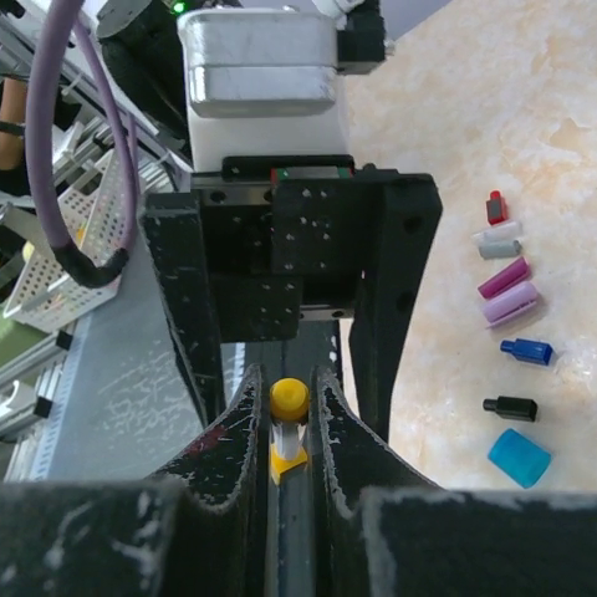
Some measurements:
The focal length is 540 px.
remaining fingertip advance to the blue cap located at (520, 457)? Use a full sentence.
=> The remaining forward travel before the fingers are even with the blue cap located at (520, 457) is 2.4 inches.
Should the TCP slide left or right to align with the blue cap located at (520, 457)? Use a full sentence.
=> From the hand's current position, the blue cap located at (520, 457) is to the right.
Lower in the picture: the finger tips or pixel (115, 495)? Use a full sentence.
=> In the picture, pixel (115, 495) appears lower than the finger tips.
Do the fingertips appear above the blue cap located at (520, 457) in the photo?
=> Yes.
